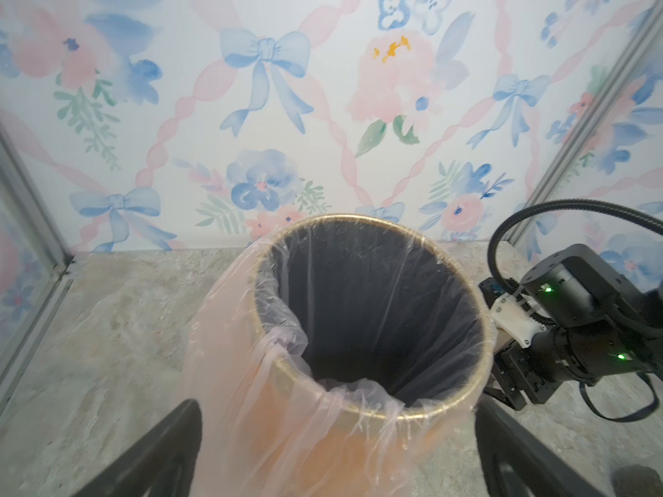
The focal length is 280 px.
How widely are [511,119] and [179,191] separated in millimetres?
762

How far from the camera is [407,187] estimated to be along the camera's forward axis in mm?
699

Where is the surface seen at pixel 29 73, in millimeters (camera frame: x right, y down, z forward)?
(-426, -232, 417)

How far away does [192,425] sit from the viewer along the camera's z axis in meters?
0.085

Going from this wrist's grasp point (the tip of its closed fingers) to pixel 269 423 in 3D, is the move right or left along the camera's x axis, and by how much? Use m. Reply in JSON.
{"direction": "left", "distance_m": 0.043}

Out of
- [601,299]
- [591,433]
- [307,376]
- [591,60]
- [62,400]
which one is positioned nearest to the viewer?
[307,376]

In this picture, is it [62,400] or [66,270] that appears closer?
[62,400]

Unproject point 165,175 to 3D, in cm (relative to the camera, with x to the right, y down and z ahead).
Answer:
(-31.3, -12.9, 54.6)

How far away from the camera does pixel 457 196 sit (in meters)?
0.760

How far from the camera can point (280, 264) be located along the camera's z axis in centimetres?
28.0

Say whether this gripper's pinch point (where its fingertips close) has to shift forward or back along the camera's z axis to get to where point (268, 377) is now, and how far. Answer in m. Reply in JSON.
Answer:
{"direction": "forward", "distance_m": 0.084}

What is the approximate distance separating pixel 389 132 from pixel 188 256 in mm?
497

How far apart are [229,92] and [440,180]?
51.6cm

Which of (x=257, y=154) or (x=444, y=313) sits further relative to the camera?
(x=257, y=154)

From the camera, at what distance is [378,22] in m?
0.481

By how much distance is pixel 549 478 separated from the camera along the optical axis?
6.2cm

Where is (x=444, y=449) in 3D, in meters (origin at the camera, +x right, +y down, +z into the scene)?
(0.167, 0.280, 0.399)

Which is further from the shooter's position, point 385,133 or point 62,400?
point 385,133

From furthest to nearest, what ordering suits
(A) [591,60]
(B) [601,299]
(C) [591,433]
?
1. (A) [591,60]
2. (C) [591,433]
3. (B) [601,299]

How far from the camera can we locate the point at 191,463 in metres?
0.085

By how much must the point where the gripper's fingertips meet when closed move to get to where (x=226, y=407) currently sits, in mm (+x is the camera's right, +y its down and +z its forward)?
(-75, 48, 94)

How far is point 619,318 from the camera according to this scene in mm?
241

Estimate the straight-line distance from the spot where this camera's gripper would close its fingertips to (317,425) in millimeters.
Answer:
85

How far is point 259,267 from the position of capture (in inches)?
9.67

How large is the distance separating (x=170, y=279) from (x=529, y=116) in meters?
0.879

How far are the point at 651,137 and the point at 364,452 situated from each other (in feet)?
2.921

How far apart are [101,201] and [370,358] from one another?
0.561m
